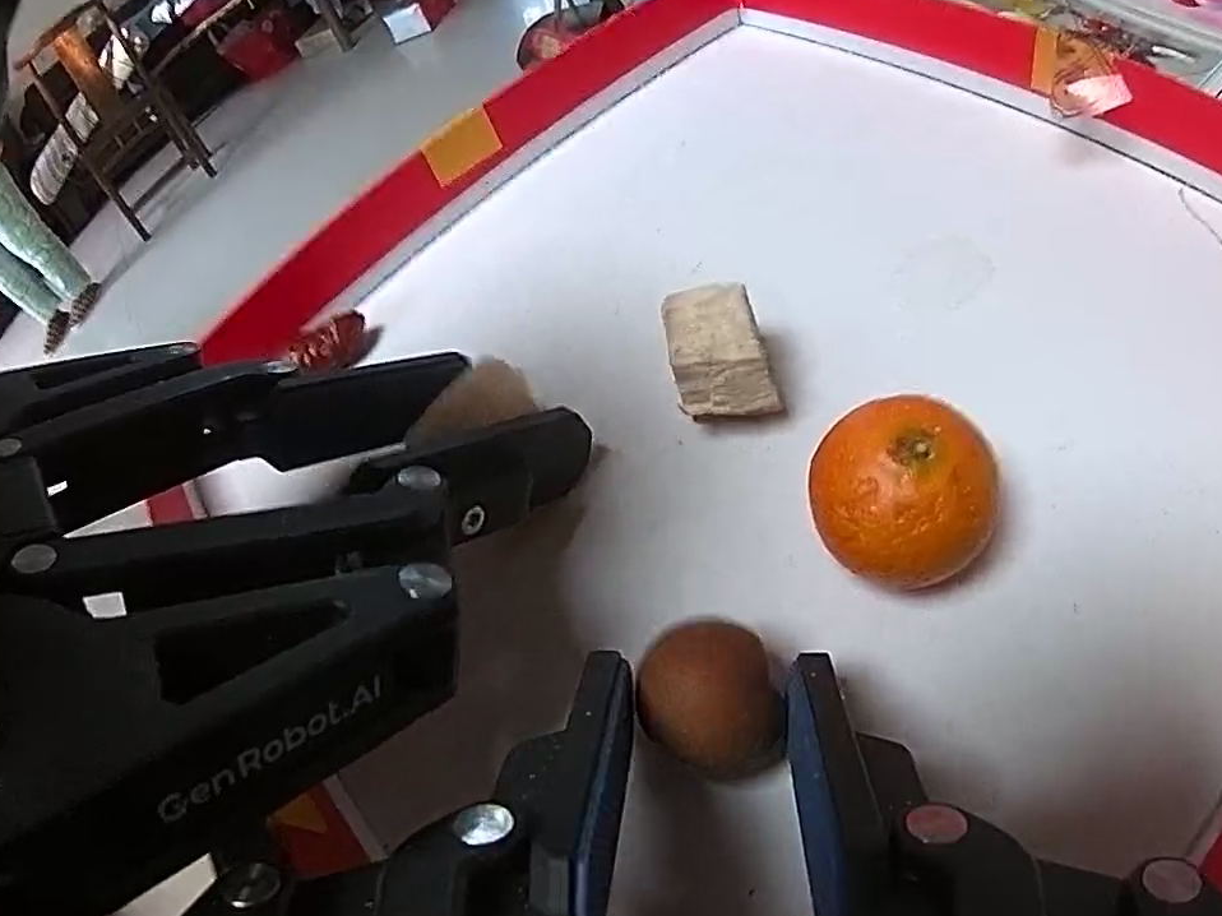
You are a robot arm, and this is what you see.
The depth of the orange located at (905, 480) is 118 millimeters.
The orange located at (905, 480) is roughly 31 millimeters across.
The brown fruit located at (706, 688) lies at roughly 111 millimeters from the camera.
